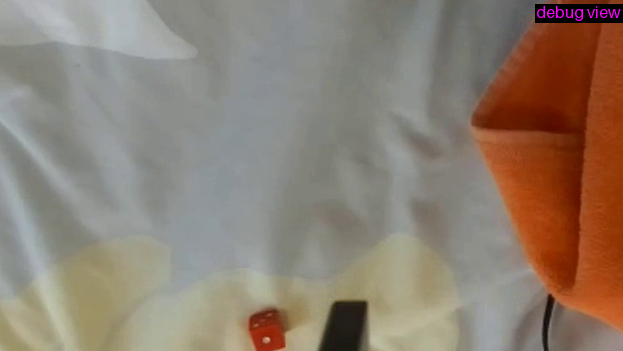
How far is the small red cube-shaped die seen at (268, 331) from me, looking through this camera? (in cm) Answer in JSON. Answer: {"estimate_cm": 40.1}
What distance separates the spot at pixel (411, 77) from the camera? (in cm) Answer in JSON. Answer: {"estimate_cm": 36.9}
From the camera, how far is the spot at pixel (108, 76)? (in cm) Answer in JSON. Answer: {"estimate_cm": 37.0}
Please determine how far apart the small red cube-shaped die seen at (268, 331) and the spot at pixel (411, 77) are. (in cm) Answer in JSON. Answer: {"estimate_cm": 14.9}
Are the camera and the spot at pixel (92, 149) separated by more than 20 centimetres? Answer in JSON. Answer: {"estimate": true}
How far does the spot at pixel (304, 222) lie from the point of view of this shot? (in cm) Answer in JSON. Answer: {"estimate_cm": 38.9}
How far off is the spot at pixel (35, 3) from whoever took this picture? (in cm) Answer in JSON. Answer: {"estimate_cm": 36.0}
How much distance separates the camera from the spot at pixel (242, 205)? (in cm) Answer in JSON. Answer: {"estimate_cm": 38.7}
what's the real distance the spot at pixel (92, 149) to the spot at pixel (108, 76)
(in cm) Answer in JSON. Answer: {"estimate_cm": 3.5}
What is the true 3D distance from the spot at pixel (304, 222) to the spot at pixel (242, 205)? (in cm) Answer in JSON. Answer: {"estimate_cm": 3.1}
